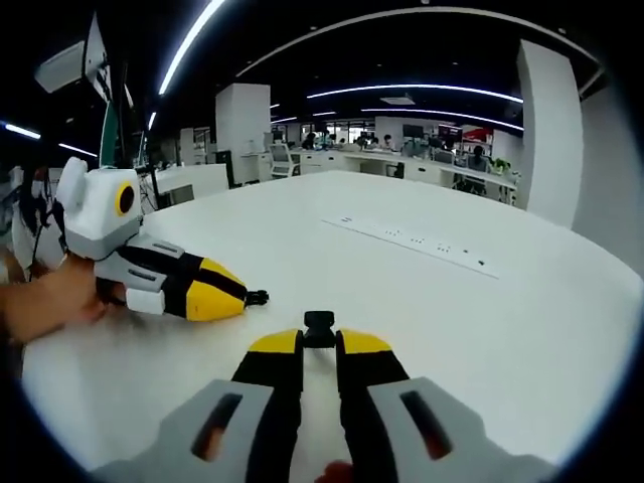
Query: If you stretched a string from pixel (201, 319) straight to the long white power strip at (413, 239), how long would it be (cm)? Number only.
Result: 29.3
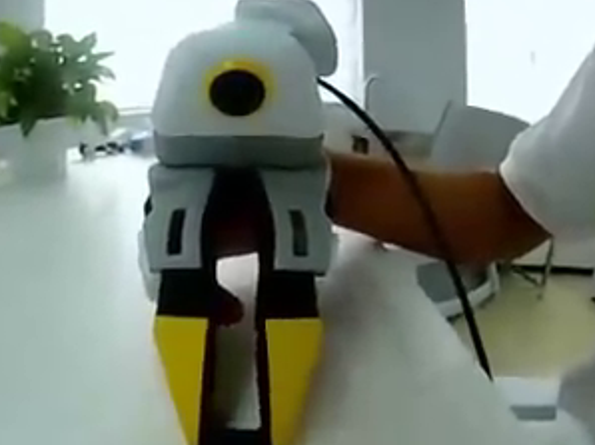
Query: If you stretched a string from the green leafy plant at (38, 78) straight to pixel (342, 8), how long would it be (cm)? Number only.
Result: 195.5
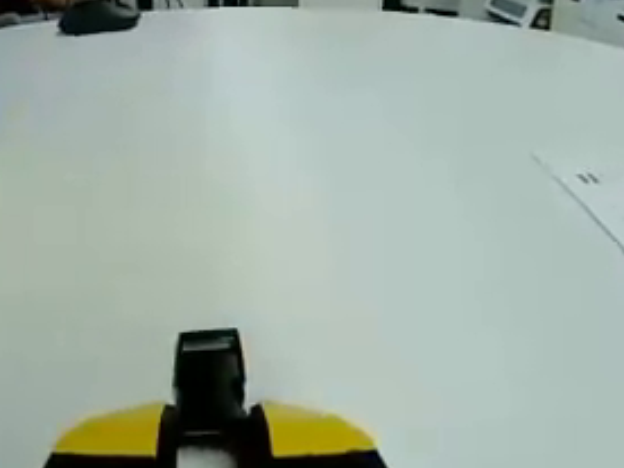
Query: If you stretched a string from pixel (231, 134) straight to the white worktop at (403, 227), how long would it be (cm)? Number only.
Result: 13.4
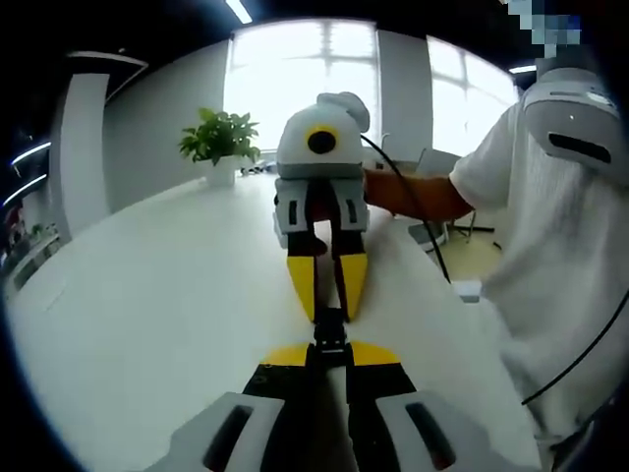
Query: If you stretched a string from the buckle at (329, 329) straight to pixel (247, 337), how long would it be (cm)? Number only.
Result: 5.7
